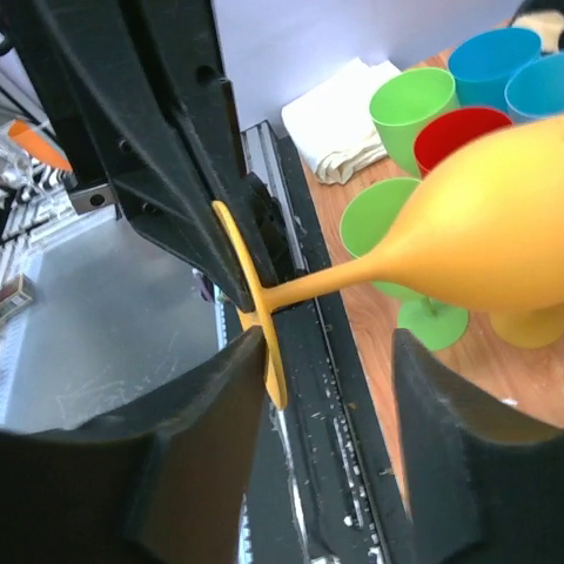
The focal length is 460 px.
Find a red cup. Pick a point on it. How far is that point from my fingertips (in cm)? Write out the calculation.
Where the fingertips would meet: pixel (329, 339), depth: about 14.9 cm
Red cup: pixel (455, 128), depth: about 40.1 cm
Ahead = object depth - fingertip depth = 40.1 - 14.9 = 25.2 cm
Right of the fingertips: about 10.0 cm
Down from the fingertips: about -15.2 cm
Total distance = sqrt(ahead^2 + right^2 + down^2) = sqrt(25.2^2 + 10.0^2 + (-15.2)^2) = 31.1 cm
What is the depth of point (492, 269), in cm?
16.5
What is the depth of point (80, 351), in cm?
63.7
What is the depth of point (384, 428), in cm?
43.4
